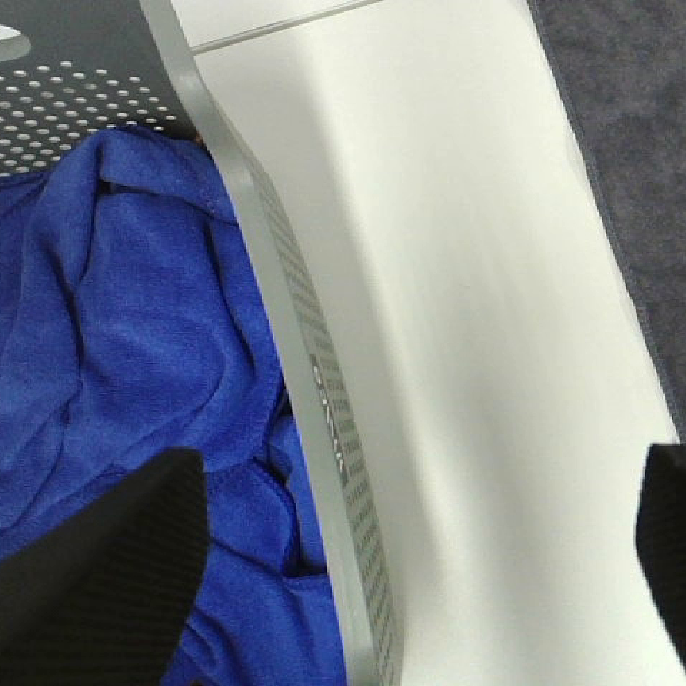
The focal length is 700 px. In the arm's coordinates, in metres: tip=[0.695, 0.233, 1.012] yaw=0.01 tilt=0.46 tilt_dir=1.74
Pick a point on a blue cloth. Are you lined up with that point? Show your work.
Blue cloth: at (96, 329)
Spot straight below the gripper: (450, 413)
Error right in the image ≈ -0.169 m
Error up in the image ≈ 0.042 m
Image right, in the arm's axes = (cos(yaw), sin(yaw)) = (cos(0.01), sin(0.01)) = (1.000, 0.010)
Image up, in the arm's axes = (-sin(yaw), cos(yaw)) = (-0.010, 1.000)
Move = error right · image right + error up · image up = -0.169 · (1.000, 0.010) + 0.042 · (-0.010, 1.000) = (-0.169, 0.040) m
New position = tip + move = (0.695, 0.233) + (-0.169, 0.040) = (0.526, 0.273) m
Length of the move = √((-0.169)² + 0.040²) = 0.174 m
Lined up (within 0.02 m)? 0.174 ≥ 0.02, so no
